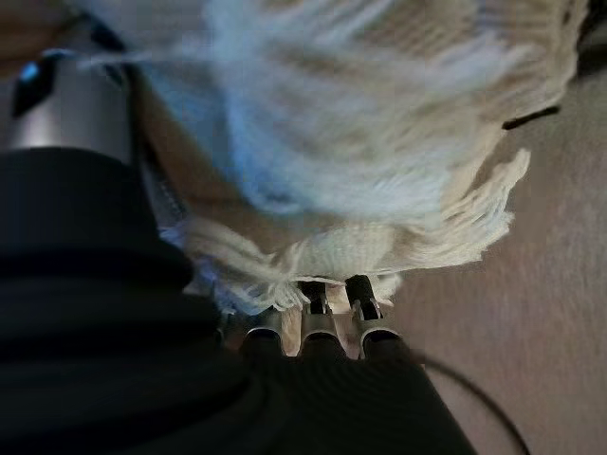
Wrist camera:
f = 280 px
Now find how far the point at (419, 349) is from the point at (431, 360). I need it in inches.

0.8 inches

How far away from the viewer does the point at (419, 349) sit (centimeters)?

35.7 centimeters

